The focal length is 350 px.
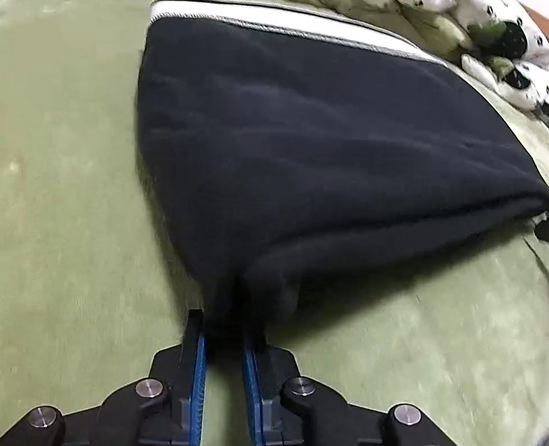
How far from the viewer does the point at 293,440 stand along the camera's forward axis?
65mm

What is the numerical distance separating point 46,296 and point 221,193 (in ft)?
0.242

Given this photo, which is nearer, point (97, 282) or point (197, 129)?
point (97, 282)

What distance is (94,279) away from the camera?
114mm

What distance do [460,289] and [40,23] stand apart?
20.40 inches

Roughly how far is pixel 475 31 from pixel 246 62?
2.823ft

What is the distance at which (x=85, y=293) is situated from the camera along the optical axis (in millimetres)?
109

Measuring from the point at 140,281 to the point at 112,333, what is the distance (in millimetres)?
24

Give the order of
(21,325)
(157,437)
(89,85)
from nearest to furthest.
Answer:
1. (157,437)
2. (21,325)
3. (89,85)

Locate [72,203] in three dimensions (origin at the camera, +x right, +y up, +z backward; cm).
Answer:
(-9.0, 0.9, -13.6)

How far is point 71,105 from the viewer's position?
0.192 metres

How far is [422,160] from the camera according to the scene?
0.161m

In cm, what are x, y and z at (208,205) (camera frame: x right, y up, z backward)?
(-2.2, 0.6, -11.5)

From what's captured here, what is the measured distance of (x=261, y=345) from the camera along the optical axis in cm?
9.7

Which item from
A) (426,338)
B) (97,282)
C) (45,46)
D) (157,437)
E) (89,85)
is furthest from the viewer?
(45,46)

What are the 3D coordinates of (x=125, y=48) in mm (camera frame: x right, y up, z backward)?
(-137, 172, -283)

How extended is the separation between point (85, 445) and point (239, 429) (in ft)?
0.175

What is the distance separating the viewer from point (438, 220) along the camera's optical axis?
145 mm

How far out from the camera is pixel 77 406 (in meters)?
0.082

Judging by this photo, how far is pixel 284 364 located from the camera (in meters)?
0.090

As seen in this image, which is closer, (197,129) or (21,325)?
(21,325)

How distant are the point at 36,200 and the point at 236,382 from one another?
0.118 m

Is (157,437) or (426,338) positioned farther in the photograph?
(426,338)
